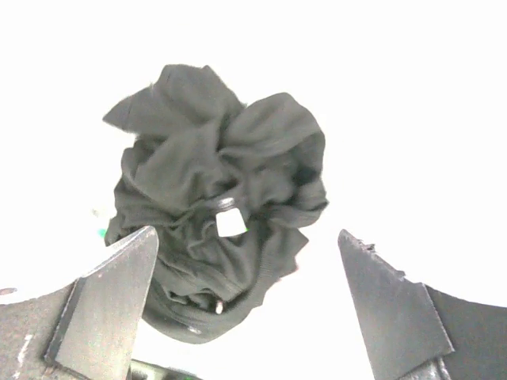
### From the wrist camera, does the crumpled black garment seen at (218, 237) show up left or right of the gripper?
left

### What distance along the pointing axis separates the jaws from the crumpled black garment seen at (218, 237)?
5.2 cm forward.

